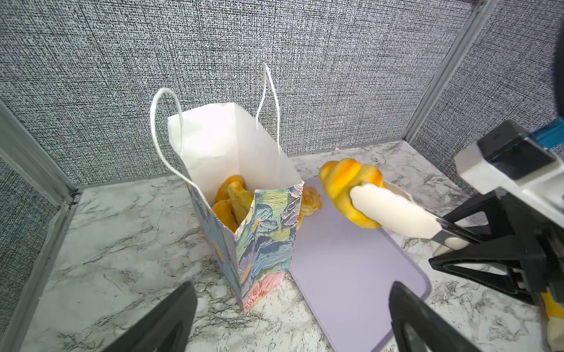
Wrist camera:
1. For this image, is the camera closer to the spot at column 502, row 252 or not, when compared with the spot at column 66, row 82?
yes
2. I'd like the distance from the camera to the spot at column 243, row 32. Answer in centimeters.
44.6
3. How far does the spot at column 142, row 314 lie from the point of view of this shot? Answer in centimeters.
34.4
